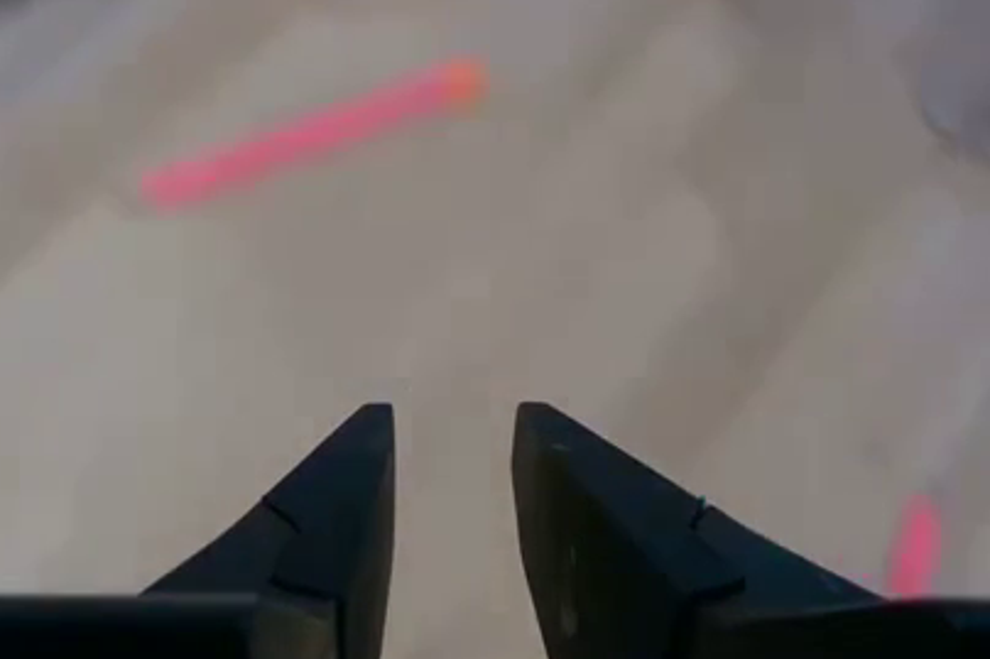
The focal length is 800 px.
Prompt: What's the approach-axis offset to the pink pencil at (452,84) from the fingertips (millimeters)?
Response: 310 mm

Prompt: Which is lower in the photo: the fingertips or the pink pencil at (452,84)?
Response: the fingertips

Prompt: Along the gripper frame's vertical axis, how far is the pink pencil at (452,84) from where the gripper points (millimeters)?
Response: up 30 mm

